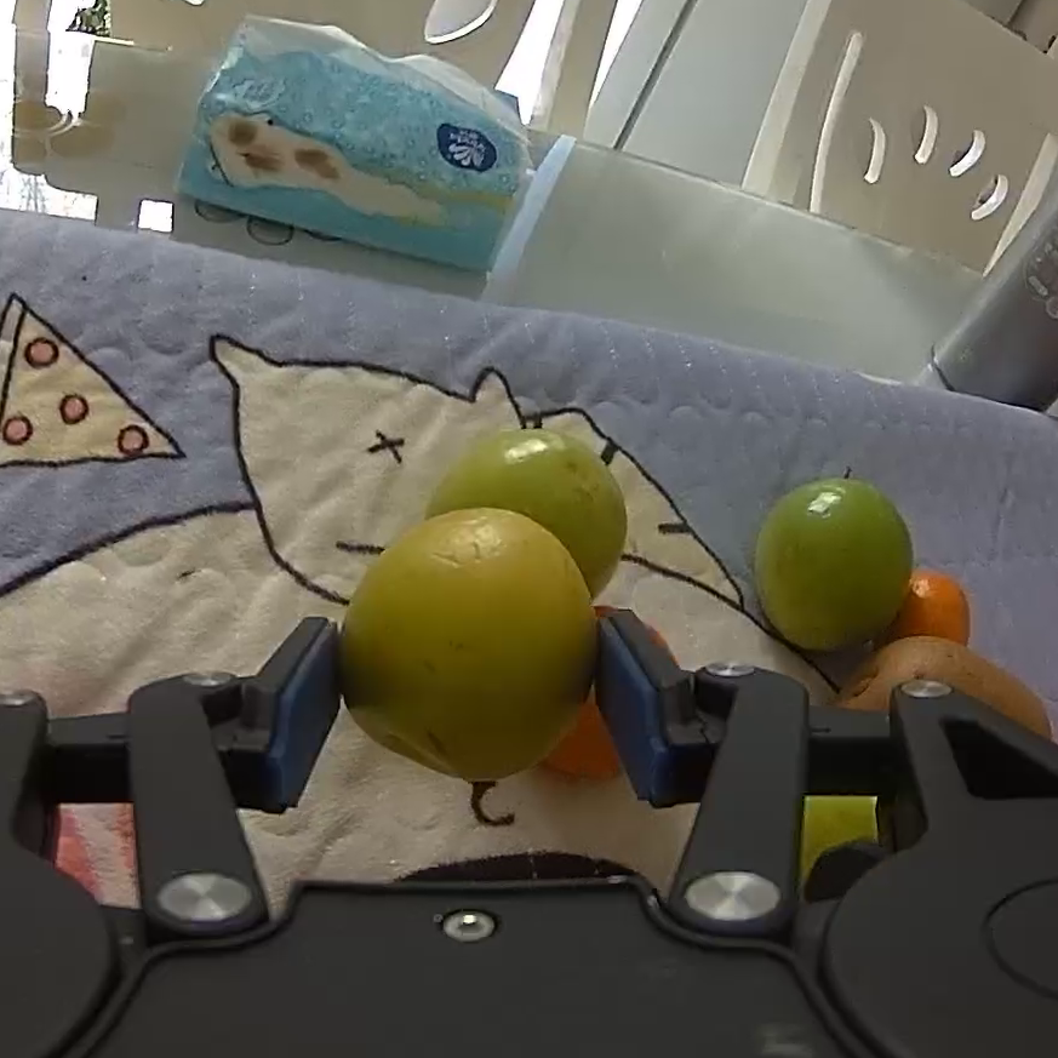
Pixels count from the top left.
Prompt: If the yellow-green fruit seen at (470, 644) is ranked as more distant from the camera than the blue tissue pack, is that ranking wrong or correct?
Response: Wrong.

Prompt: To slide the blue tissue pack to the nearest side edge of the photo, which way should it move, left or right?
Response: Left.

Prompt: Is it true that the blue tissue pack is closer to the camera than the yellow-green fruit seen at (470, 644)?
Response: No.

